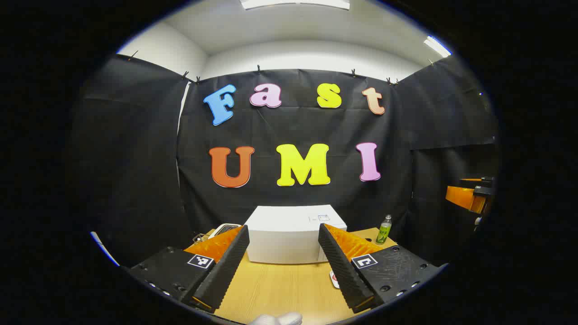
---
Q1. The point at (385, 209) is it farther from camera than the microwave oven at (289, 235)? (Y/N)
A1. Y

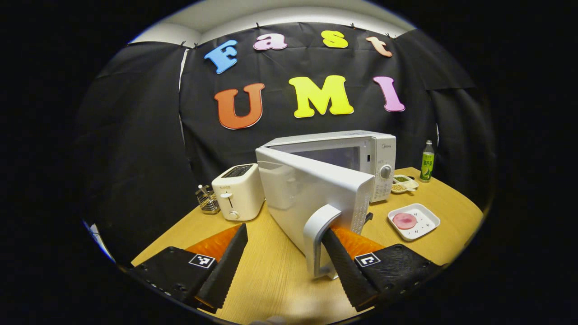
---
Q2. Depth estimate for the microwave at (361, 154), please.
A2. roughly 38.0 cm

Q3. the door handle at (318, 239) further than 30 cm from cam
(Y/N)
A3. N

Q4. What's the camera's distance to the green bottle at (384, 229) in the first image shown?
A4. roughly 52.9 cm

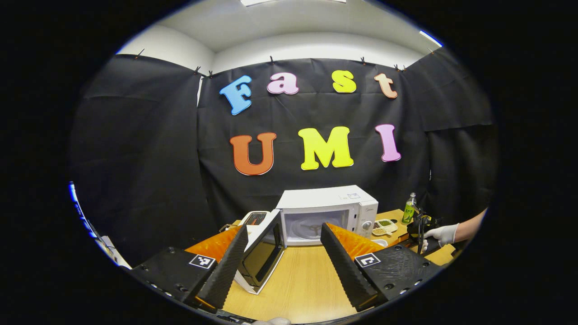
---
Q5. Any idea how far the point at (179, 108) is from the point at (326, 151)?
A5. roughly 105.0 cm

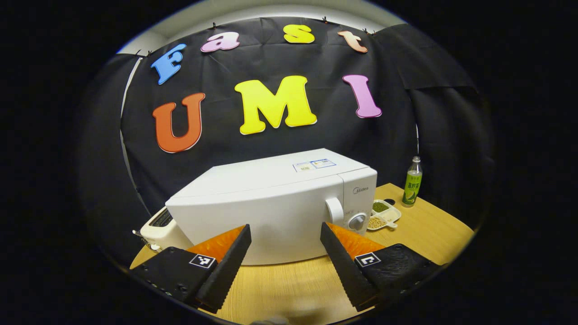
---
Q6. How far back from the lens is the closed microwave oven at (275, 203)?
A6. roughly 20.1 cm

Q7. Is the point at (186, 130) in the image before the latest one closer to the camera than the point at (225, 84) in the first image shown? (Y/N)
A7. Y

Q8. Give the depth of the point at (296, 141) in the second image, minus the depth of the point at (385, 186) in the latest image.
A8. -20.5 cm

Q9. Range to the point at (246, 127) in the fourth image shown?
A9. roughly 57.4 cm

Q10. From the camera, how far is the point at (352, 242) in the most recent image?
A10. roughly 9.6 cm

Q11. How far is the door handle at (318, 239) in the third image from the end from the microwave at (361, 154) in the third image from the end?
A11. roughly 33.9 cm

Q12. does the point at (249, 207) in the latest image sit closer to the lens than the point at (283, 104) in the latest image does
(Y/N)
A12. Y

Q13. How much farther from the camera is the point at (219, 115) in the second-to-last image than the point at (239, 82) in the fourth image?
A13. 35.5 cm

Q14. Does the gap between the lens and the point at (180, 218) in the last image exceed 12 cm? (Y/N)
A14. Y

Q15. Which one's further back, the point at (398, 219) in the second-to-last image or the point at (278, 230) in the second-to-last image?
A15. the point at (398, 219) in the second-to-last image

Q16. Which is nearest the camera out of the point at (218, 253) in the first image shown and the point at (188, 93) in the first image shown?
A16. the point at (218, 253) in the first image shown

